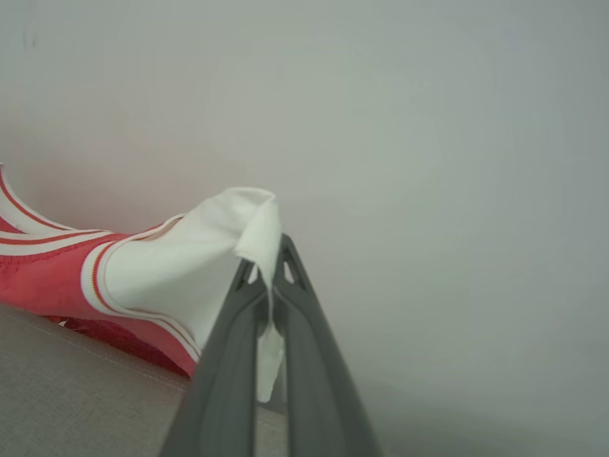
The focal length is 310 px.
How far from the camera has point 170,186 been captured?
0.279 m

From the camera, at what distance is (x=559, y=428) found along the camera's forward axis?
0.383 m

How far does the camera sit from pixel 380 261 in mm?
292

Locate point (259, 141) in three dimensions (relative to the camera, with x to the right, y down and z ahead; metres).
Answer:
(-0.036, -0.070, 0.246)

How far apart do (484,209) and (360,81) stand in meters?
0.138

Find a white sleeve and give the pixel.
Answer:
[158, 272]

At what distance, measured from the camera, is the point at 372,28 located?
0.650 feet

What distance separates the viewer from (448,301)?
1.005ft

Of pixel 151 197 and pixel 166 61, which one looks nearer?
pixel 166 61

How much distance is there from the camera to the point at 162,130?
0.250 metres

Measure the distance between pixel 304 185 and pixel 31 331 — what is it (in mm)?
321

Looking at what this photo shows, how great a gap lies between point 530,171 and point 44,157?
429 millimetres

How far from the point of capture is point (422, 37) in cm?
19.8

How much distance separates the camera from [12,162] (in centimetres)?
29.0

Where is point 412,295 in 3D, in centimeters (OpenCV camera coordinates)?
(10.0, 6.3, 30.8)

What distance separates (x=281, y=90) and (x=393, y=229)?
145mm

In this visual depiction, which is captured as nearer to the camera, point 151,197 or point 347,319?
point 151,197

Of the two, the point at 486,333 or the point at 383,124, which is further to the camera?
the point at 486,333
